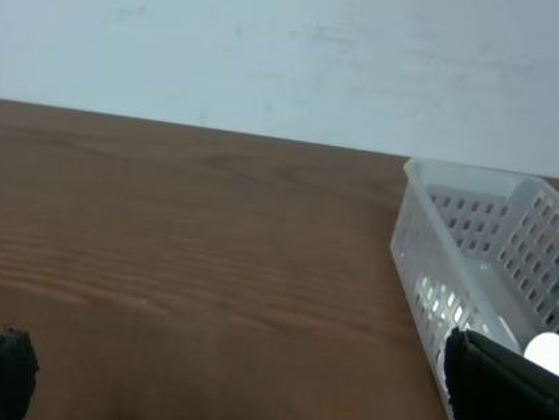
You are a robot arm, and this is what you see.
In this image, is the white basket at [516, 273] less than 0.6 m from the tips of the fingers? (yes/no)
Yes
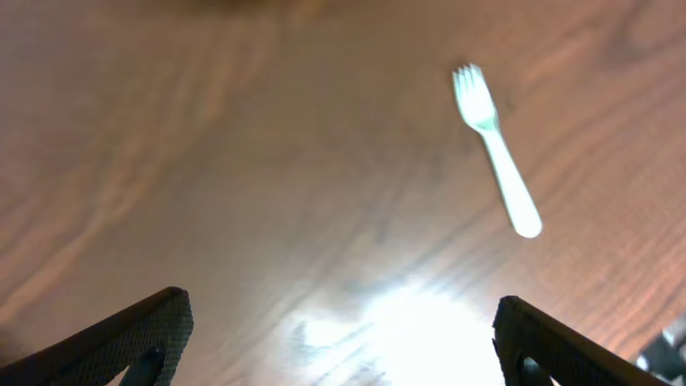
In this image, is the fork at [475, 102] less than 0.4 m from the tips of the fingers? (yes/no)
Yes
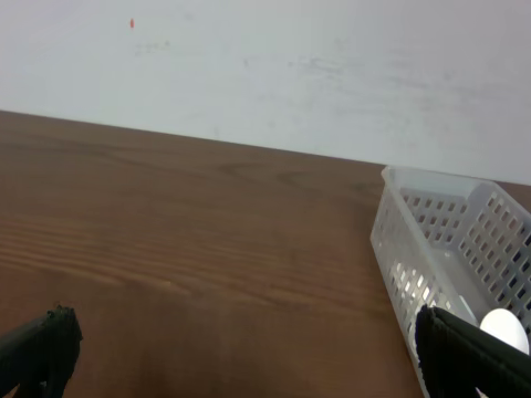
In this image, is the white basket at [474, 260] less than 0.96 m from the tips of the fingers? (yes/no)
Yes
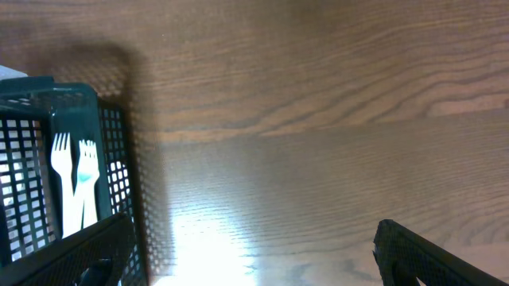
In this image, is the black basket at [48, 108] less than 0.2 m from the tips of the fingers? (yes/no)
No
